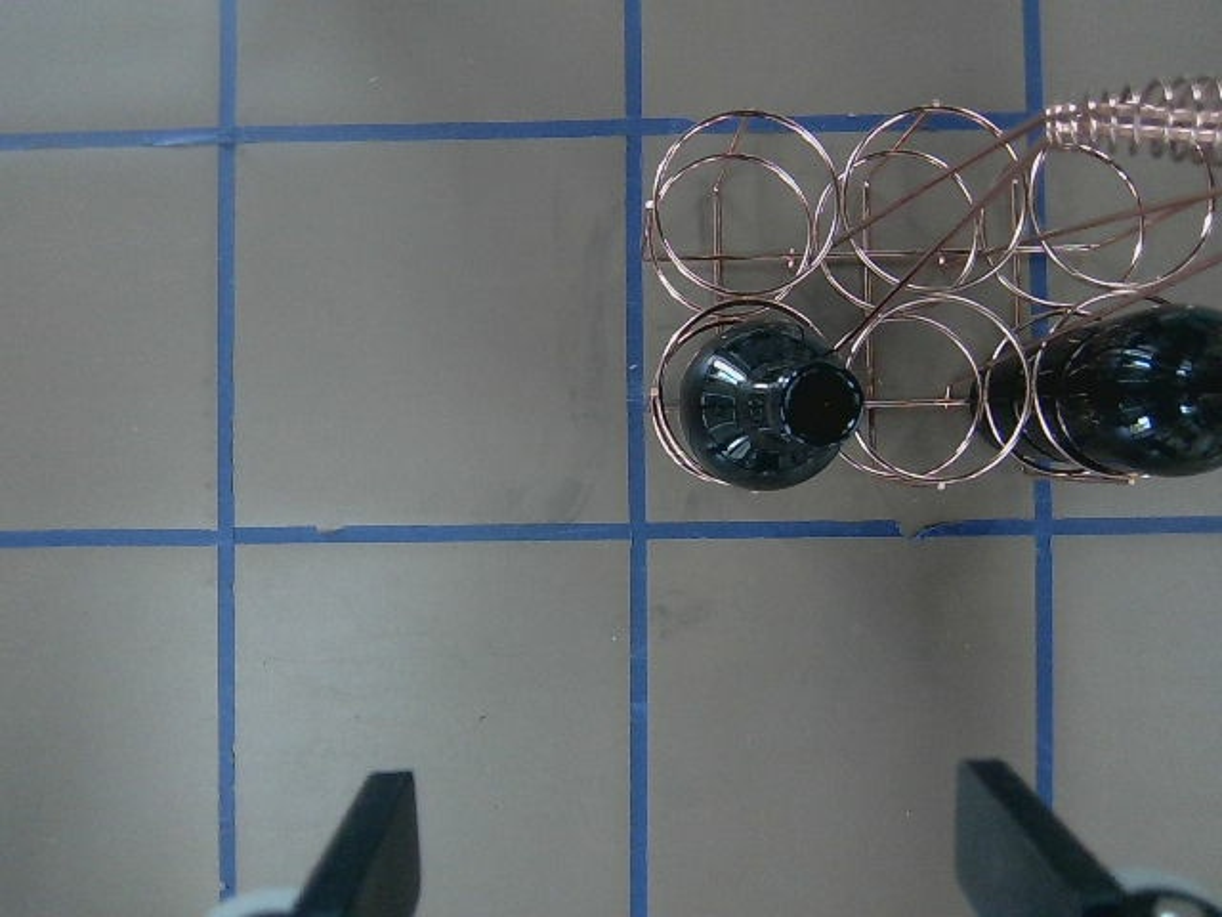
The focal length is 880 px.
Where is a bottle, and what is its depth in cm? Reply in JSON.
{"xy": [770, 402], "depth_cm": 28.0}
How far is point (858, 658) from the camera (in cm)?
51.9
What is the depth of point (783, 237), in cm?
52.1
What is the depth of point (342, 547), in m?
0.524
